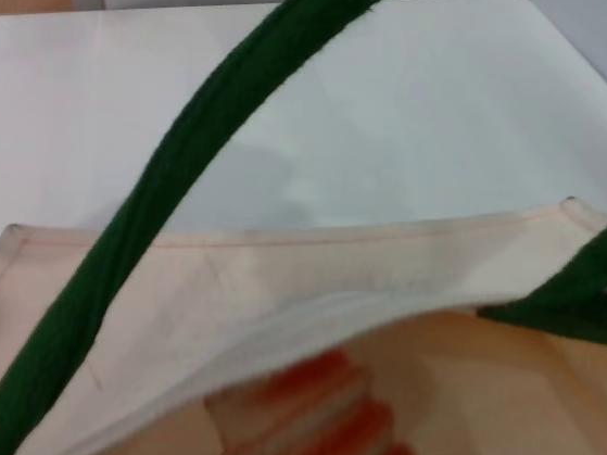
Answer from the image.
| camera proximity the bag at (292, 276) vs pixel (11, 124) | the bag at (292, 276) |
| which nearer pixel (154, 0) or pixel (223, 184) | pixel (223, 184) |
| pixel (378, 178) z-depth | 46 centimeters |
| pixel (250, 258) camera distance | 40 centimeters |
